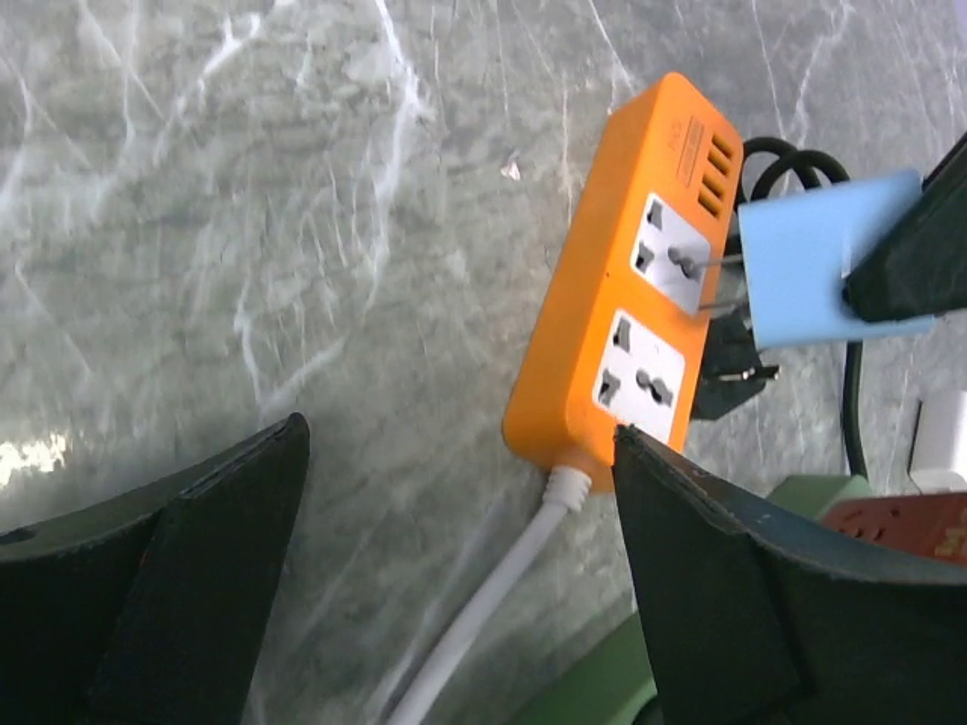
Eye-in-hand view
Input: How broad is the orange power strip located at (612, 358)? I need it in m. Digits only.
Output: 0.052
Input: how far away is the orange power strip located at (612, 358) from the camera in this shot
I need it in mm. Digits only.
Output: 180
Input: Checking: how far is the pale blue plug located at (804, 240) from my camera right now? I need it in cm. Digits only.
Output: 15.7
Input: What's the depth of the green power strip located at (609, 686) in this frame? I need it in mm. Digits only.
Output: 172
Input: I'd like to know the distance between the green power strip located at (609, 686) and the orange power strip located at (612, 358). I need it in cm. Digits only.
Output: 9.7
